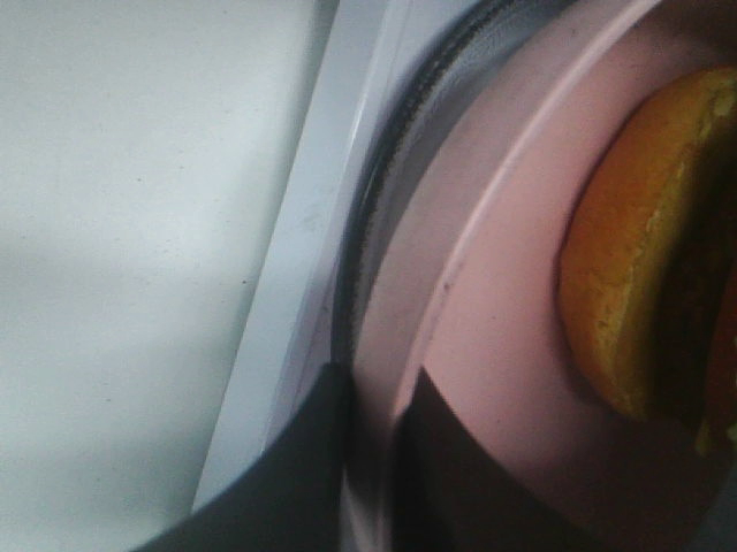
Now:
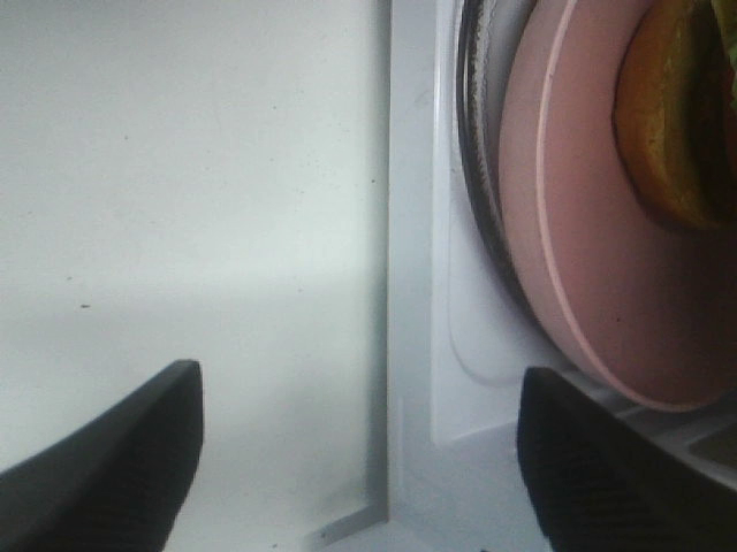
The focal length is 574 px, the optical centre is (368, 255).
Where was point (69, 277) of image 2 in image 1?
out of view
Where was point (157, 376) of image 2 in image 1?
on the gripper
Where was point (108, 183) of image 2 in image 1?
out of view
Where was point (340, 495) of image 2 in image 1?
out of view
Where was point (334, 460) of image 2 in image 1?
out of view
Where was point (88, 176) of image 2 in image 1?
out of view
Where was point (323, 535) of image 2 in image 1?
out of view
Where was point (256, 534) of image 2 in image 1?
out of view
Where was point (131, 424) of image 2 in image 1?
on the gripper
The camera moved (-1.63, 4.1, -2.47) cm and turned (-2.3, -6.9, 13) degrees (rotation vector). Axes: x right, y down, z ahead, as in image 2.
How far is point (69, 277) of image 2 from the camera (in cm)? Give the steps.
Same point in image 1: out of view, so can't triangulate
Depth ~ 16.6 cm
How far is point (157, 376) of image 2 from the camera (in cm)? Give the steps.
Same point in image 1: it moves with the camera, so can't triangulate
Depth ~ 10.5 cm
